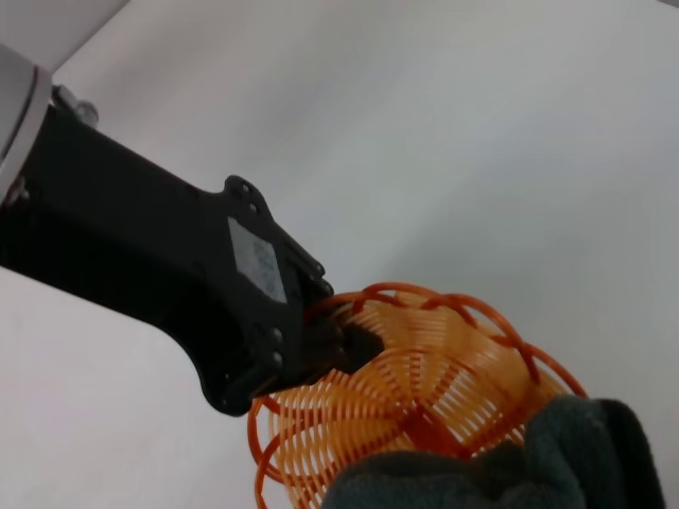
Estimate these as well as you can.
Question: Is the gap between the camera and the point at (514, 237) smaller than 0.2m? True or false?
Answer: False.

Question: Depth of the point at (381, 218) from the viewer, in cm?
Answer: Close to 38.0cm.

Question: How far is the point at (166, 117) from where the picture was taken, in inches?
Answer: Its depth is about 18.8in.

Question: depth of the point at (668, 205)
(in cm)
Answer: 32.9cm.

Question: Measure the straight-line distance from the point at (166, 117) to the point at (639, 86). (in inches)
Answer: 12.1in or so.

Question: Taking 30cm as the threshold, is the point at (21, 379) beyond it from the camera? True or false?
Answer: True.

